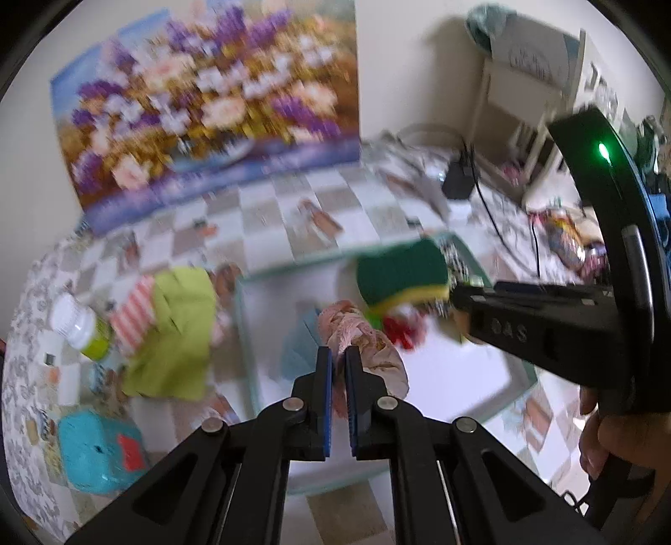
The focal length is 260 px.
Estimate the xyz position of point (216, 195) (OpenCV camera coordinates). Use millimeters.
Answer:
(-219, -173, 418)

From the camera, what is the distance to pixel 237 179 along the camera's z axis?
1.389ft

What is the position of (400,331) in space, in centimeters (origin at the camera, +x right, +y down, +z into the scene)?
(6.8, 4.4, 25.7)

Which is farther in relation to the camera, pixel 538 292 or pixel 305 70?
pixel 305 70

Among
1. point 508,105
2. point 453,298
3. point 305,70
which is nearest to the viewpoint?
point 453,298

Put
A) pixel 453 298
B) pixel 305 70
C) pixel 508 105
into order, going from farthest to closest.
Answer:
pixel 508 105, pixel 305 70, pixel 453 298

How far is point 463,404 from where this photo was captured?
23.3 centimetres

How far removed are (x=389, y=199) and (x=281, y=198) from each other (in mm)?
180

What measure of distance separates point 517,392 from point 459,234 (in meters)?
0.256

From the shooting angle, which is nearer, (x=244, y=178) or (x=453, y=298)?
(x=453, y=298)

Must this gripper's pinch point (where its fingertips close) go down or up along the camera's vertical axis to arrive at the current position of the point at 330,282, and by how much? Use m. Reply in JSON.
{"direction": "up", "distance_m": 0.042}

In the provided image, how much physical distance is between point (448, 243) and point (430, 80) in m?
0.434

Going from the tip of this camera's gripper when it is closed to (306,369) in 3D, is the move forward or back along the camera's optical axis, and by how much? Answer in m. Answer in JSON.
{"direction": "forward", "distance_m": 0.112}

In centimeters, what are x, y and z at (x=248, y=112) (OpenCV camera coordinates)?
(-14.6, -30.0, 34.7)

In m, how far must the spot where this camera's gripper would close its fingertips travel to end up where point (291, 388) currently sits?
0.138

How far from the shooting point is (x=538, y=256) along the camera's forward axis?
356 mm

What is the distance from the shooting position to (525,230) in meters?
0.397

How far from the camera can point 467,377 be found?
24.9 centimetres

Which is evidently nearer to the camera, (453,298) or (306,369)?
(453,298)

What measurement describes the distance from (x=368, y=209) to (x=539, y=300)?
1.085 ft

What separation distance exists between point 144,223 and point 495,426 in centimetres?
63.9

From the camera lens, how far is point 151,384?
22.0 cm

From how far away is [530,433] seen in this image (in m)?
0.206

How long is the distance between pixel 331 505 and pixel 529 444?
0.783 feet

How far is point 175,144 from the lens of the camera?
1.096 ft

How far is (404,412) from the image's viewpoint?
7.3cm

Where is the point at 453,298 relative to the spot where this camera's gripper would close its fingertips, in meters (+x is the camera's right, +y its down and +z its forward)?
(0.089, -0.027, 0.048)
